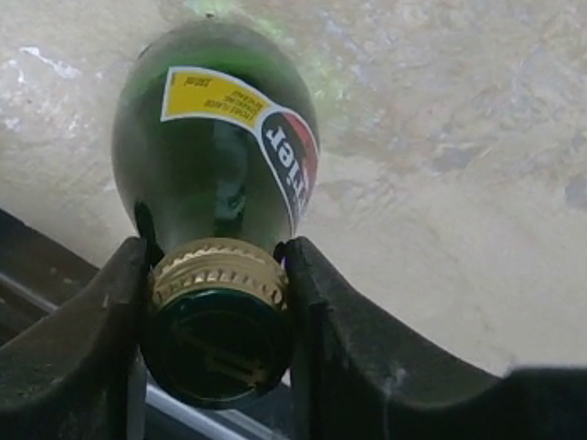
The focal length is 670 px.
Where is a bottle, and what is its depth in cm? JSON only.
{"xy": [216, 144], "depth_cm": 15.8}
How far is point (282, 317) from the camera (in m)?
0.12
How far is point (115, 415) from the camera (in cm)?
9.8
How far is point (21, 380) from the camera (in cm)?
7.2
